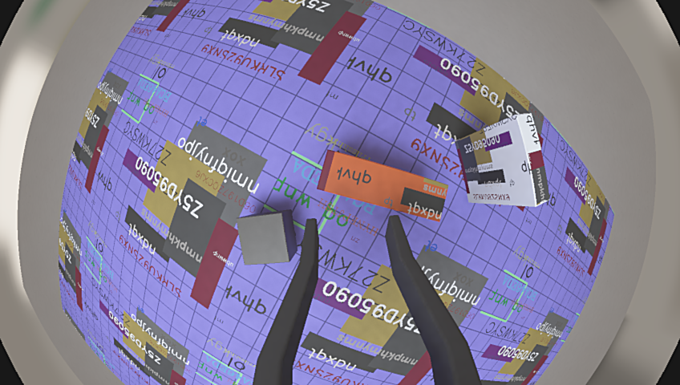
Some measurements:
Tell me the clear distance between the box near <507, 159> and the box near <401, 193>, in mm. 54
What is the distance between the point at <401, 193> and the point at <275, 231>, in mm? 109
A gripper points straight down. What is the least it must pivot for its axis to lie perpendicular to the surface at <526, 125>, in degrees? 0
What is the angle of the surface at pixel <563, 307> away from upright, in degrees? 90
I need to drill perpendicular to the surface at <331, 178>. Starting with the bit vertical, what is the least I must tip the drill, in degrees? 0
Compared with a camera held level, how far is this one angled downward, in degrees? 89
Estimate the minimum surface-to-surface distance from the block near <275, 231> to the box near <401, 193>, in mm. 37
